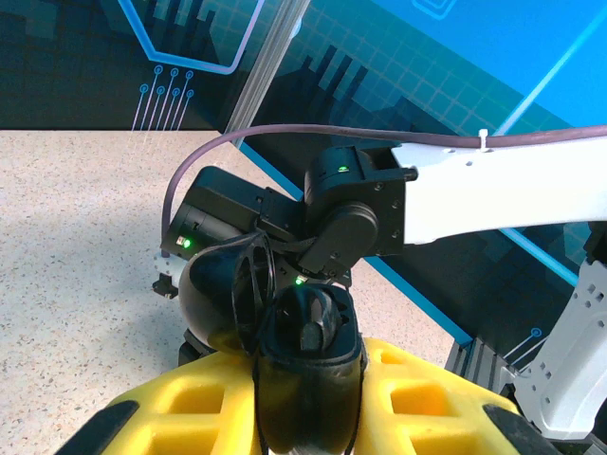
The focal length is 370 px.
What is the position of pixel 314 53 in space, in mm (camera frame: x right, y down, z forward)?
(24, -381, 807)

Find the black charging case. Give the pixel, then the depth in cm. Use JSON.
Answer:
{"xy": [308, 379], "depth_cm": 6.4}

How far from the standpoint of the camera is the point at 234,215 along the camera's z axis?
0.25 m

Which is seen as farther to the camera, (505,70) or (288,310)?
(505,70)

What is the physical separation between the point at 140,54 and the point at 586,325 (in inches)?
28.32

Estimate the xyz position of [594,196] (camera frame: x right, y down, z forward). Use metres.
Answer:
(0.191, -0.020, 0.240)

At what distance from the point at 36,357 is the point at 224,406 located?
0.36 meters

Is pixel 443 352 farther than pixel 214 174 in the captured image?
Yes

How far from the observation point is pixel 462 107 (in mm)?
682

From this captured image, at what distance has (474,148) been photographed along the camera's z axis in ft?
0.81

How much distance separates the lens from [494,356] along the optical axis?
0.73 meters

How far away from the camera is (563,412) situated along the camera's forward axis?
1.185 feet

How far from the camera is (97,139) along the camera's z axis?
63.1 cm

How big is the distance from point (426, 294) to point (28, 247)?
0.70 meters

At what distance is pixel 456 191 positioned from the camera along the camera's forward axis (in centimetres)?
23.4

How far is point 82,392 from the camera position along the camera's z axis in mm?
325

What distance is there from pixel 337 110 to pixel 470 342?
0.56 metres
